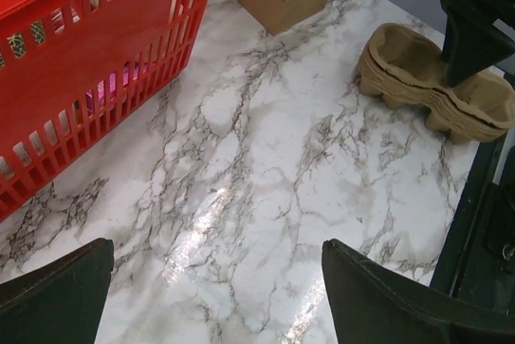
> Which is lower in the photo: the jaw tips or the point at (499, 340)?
the point at (499, 340)
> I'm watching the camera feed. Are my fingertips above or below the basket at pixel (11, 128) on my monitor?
below
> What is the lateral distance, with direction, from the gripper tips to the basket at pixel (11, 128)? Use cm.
left 15.7 cm
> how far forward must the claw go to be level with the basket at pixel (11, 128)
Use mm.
135 mm
